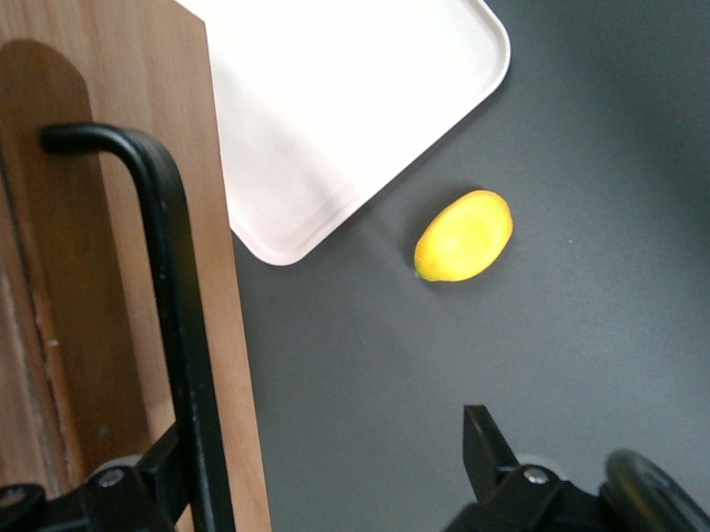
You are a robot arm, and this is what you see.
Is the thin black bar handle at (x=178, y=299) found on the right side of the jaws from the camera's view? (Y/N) N.
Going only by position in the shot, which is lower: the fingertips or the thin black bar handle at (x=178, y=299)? The fingertips.
